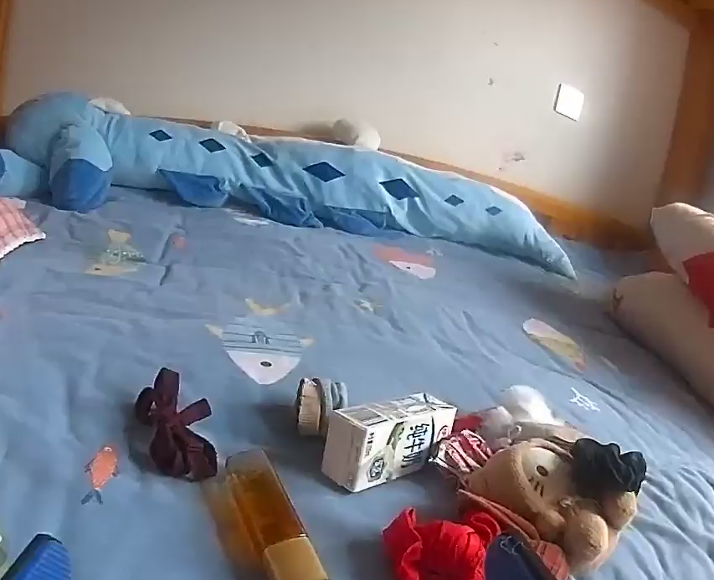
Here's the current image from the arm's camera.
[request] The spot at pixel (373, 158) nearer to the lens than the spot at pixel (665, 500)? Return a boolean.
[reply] false
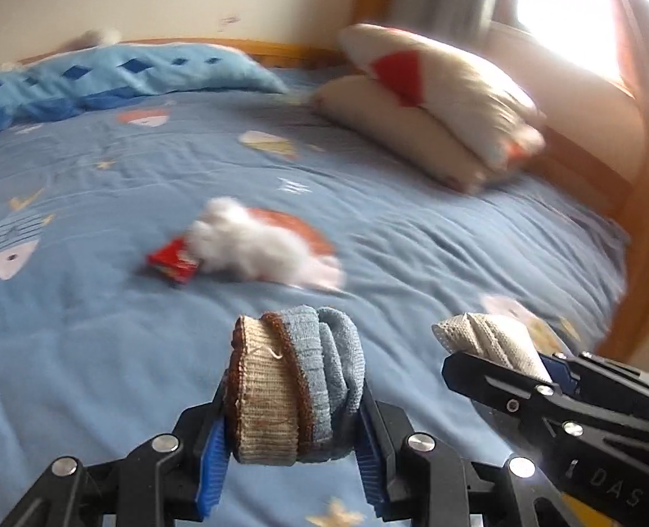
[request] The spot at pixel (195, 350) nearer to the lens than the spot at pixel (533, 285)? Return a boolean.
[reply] true
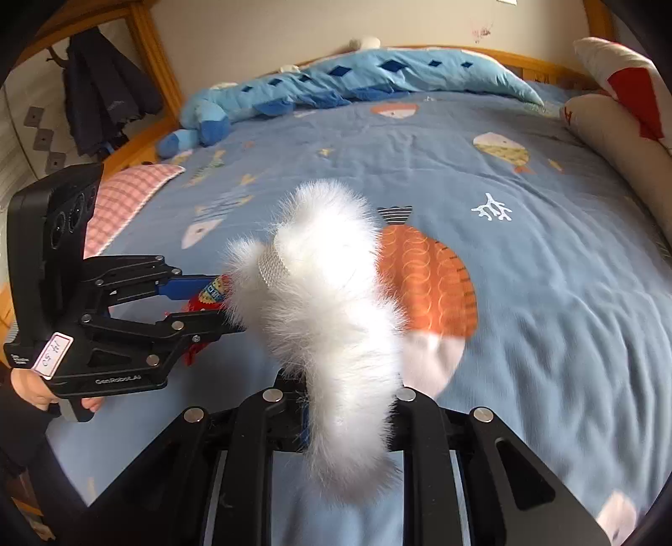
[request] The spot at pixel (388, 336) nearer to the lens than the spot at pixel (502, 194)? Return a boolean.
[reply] true
